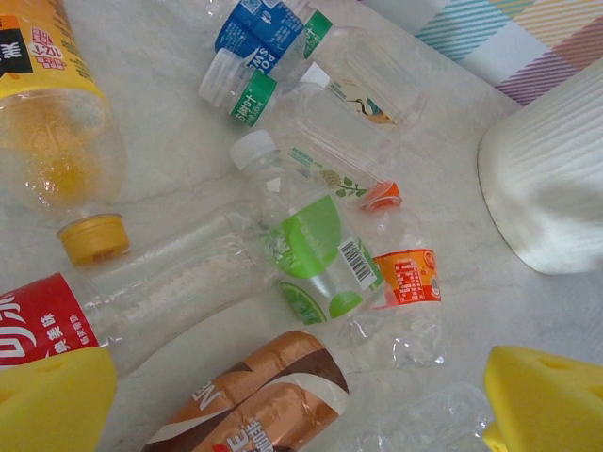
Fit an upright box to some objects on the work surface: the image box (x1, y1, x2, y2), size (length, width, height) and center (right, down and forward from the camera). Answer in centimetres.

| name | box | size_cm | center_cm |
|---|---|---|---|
| clear plastic bottle | [230, 130, 383, 345] | [15.6, 5.3, 5.8] | [-0.6, 1.1, 26.3] |
| clear plastic bottle | [199, 49, 398, 205] | [16.0, 6.9, 5.5] | [-0.5, -6.8, 29.3] |

